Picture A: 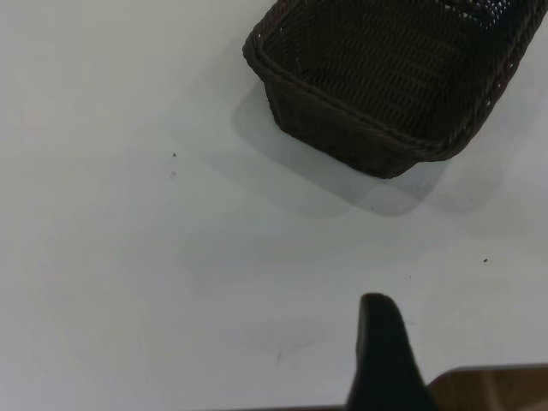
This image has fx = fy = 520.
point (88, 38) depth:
588 mm
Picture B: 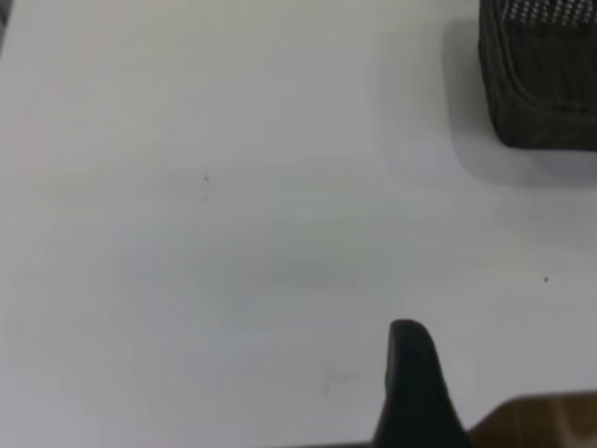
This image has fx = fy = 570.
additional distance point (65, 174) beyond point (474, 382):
102 mm
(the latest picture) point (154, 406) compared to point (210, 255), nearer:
Point (154, 406)
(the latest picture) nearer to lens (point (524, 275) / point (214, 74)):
Point (524, 275)
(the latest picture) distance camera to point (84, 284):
467 mm
